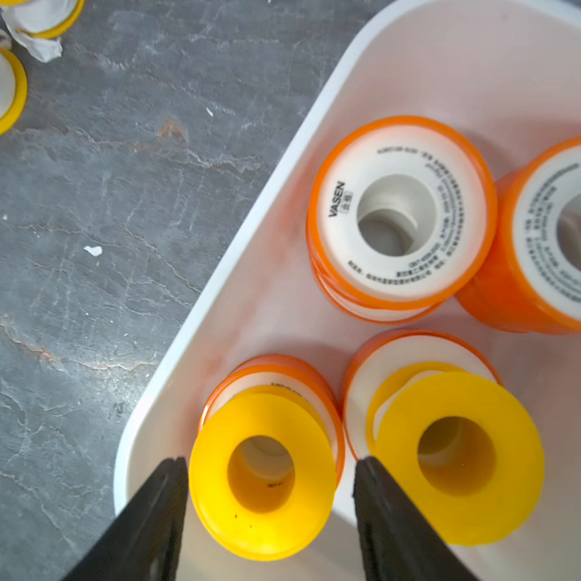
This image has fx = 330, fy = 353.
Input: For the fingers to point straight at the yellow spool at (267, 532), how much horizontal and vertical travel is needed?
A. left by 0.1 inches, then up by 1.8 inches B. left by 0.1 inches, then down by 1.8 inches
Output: B. left by 0.1 inches, then down by 1.8 inches
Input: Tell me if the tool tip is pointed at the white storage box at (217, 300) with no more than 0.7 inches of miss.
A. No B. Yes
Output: A. No
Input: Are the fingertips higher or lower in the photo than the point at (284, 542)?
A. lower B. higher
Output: B. higher
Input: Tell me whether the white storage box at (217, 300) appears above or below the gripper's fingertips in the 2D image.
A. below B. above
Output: B. above
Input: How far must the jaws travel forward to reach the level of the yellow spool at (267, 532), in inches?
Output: 0.4 inches
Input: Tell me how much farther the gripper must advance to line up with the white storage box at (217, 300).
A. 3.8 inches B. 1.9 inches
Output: B. 1.9 inches
